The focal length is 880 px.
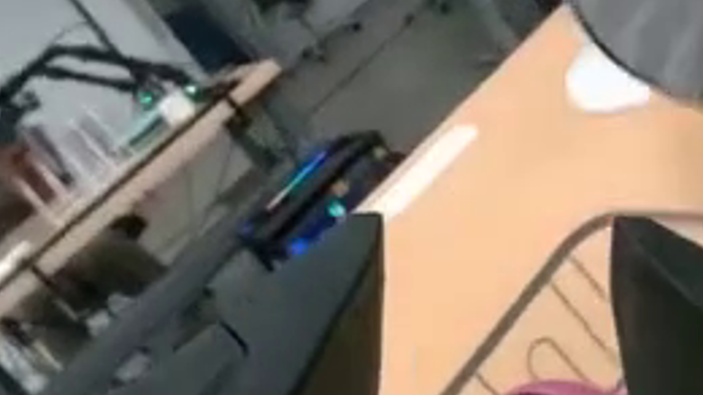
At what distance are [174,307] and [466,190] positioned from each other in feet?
4.894

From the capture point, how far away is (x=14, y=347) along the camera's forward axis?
2.840m

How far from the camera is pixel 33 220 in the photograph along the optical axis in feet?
8.618

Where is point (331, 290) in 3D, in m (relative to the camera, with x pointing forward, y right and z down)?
(0.083, -0.002, 0.009)

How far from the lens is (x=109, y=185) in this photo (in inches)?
99.70

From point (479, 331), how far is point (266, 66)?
6.206ft

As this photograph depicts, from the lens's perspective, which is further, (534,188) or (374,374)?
(534,188)

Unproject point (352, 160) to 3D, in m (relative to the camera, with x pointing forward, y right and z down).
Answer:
(2.504, 0.009, -0.107)

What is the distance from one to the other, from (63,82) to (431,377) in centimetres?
243.5

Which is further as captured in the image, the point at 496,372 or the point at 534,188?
the point at 534,188

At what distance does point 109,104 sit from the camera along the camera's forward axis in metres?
2.970

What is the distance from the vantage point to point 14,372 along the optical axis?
2817 mm

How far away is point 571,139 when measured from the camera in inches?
43.60

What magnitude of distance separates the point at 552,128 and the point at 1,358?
7.256ft

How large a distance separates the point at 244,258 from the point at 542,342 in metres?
1.870

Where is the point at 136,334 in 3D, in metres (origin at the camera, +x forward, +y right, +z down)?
(2.485, -0.578, 0.365)

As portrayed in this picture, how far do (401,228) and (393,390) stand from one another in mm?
353

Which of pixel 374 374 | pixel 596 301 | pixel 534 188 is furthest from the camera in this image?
pixel 534 188

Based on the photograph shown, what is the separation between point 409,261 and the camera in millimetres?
1126

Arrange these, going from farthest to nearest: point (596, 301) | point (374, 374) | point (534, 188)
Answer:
point (534, 188) → point (596, 301) → point (374, 374)

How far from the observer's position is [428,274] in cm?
106.5

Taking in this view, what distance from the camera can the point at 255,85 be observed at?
262.0 centimetres
